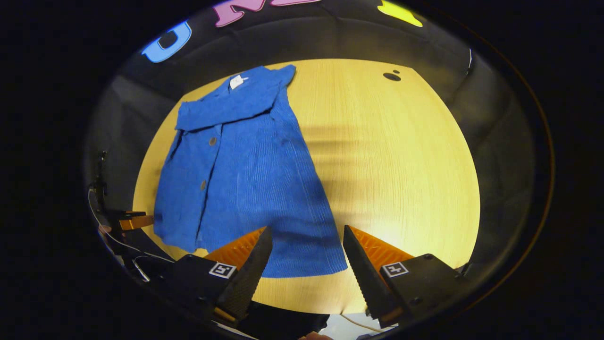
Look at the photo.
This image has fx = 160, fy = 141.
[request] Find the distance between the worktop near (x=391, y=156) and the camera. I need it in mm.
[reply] About 223 millimeters.
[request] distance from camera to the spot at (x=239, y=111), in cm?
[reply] Roughly 31.1 centimeters from the viewpoint.
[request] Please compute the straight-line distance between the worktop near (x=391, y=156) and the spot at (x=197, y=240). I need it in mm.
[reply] I get 399 millimeters.
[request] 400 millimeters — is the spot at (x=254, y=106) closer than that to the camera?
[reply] Yep.
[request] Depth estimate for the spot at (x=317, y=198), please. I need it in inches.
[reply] It's 8.4 inches away.
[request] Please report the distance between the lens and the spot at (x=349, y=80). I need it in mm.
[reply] Around 317 millimeters.
